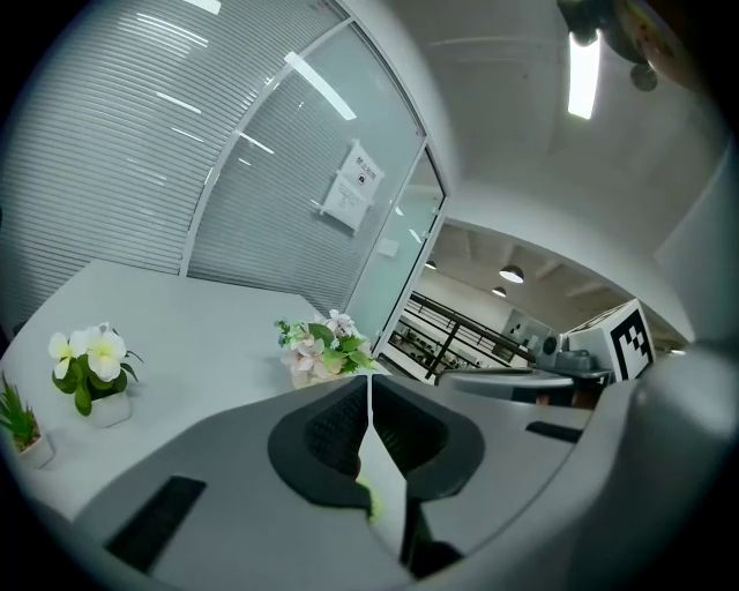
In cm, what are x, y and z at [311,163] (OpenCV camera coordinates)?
(-28.6, -64.7, 72.9)

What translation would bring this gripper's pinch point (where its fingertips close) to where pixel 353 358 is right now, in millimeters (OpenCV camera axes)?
(-33, 57, 173)

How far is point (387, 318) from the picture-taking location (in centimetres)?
223.9

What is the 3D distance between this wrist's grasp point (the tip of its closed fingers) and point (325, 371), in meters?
0.21

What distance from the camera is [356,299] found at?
1.47m

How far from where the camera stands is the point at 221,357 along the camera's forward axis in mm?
317

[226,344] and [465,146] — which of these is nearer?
[226,344]

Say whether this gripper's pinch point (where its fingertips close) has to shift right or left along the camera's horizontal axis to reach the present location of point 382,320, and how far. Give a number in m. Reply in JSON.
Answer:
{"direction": "right", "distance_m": 0.167}

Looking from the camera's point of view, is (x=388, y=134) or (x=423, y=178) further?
(x=423, y=178)

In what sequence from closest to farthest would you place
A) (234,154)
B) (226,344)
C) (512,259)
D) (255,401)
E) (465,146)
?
1. (255,401)
2. (226,344)
3. (234,154)
4. (465,146)
5. (512,259)

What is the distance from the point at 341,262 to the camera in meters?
1.18

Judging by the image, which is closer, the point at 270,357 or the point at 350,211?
the point at 270,357

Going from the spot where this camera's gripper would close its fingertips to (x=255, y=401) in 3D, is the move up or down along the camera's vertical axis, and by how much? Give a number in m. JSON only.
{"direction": "down", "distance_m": 0.156}

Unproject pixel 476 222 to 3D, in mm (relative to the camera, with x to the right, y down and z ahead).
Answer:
(1353, -897, 1915)

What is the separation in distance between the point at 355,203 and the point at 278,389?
1050 millimetres

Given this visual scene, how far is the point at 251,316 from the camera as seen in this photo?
21.17 inches

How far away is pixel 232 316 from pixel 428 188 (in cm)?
205.8

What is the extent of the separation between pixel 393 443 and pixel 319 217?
101.4cm

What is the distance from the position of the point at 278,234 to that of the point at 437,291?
511.1cm

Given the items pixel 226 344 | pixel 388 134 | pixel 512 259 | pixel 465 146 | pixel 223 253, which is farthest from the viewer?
pixel 512 259

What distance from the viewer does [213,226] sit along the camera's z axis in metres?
0.55

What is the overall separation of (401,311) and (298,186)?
1.89 metres

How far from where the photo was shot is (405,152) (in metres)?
1.14

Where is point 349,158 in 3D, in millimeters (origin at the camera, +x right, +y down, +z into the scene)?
(-111, -766, 847)

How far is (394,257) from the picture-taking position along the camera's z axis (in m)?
1.76

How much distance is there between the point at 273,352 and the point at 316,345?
0.780 feet

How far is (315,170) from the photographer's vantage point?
30.12 inches
